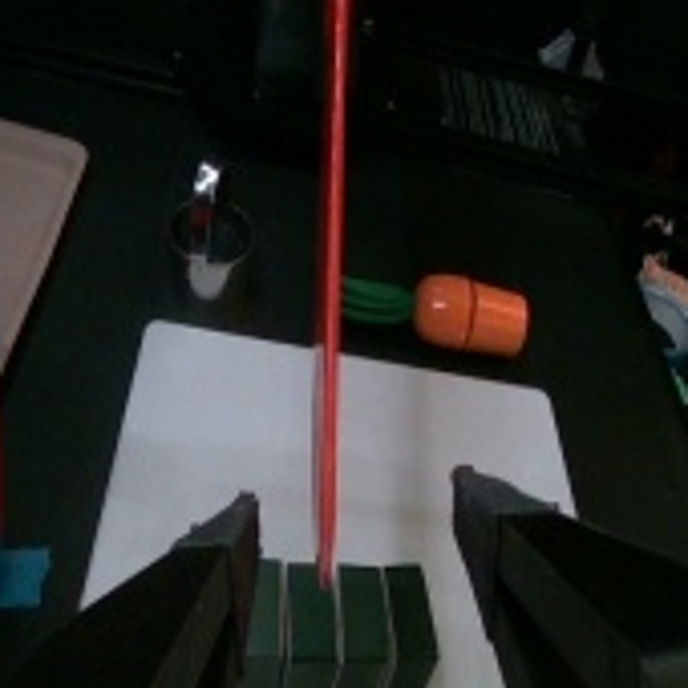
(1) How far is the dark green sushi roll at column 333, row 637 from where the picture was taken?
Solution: I'd estimate 27.0 cm.
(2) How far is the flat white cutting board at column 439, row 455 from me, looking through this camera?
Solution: I'd say 40.8 cm.
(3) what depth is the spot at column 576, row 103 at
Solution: It's about 81.1 cm away.
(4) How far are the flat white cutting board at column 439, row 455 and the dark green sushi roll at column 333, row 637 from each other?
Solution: Close to 15.9 cm.
